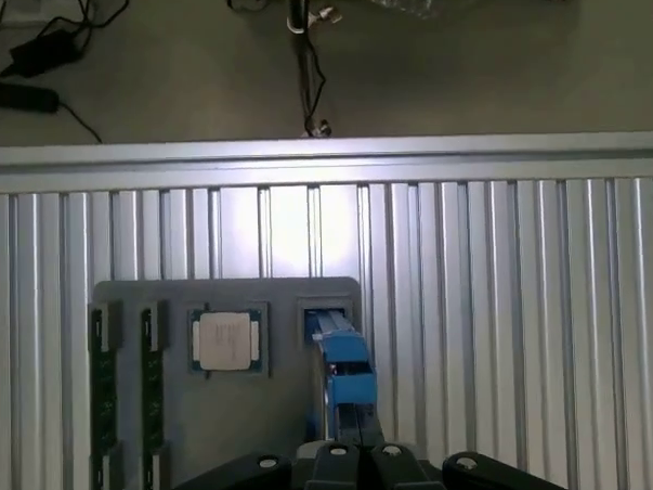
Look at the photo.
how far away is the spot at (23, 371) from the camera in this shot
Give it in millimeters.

Estimated at 326 millimeters.

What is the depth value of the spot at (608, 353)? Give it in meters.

Estimated at 0.336 meters.

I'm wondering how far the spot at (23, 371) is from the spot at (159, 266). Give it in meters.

Straight line: 0.135 meters.

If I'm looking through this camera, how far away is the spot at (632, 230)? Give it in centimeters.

I'd estimate 34.4 centimeters.

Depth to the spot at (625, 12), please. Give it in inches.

48.6 inches.

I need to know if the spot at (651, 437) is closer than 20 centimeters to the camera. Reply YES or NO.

NO

